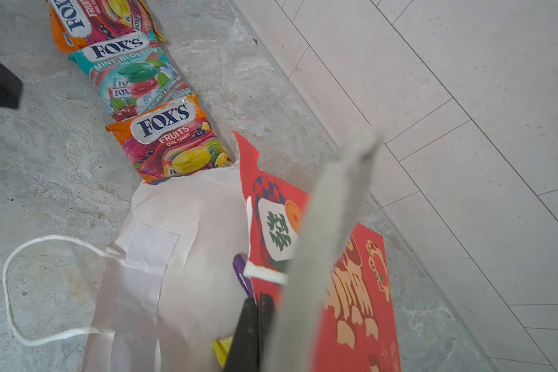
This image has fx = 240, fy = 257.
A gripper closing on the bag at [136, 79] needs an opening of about 118 mm.
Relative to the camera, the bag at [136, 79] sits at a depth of 352 mm.
